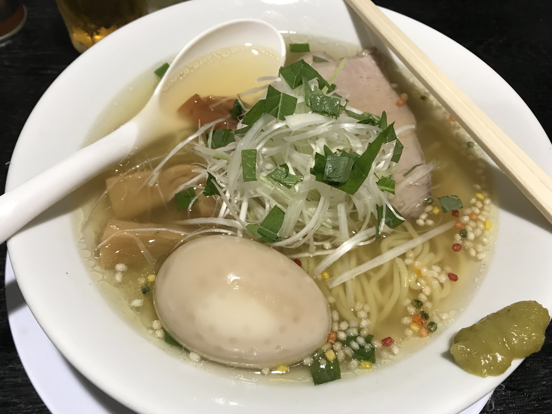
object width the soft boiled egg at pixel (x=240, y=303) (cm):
3.7
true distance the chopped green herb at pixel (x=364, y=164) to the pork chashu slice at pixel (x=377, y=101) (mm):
65
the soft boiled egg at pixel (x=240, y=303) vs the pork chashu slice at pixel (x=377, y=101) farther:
pork chashu slice
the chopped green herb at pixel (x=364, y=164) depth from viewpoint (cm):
15.1
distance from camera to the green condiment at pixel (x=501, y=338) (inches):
5.1
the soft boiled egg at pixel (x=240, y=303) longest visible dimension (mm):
54
